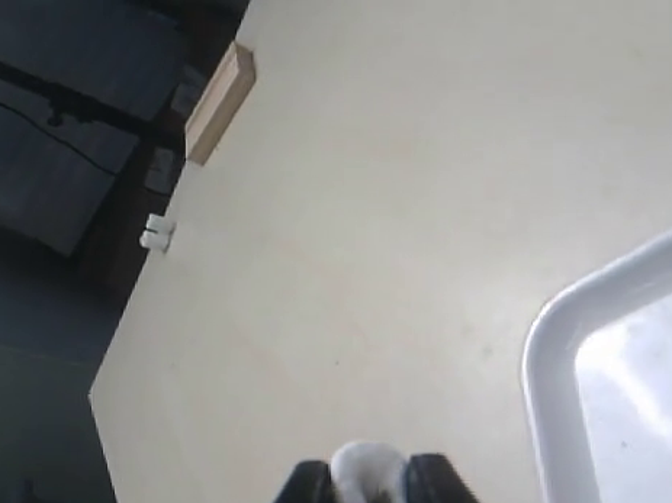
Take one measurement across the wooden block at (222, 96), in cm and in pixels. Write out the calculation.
True span ≈ 12.2 cm
Opposite edges: (188, 159), (248, 51)
Apparent span = √((248 - 188)² + (159 - 51)²) = 124 px
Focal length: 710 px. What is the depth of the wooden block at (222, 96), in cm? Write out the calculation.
Depth = focal length × true span / apparent span = 710 × 12.2 / 124 = 69.9 cm
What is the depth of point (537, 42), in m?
0.346
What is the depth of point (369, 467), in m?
0.112
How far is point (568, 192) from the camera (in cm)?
30.2
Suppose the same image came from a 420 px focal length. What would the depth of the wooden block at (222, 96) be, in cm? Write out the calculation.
Depth = focal length × true span / apparent span = 420 × 12.2 / 124 = 41.3 cm
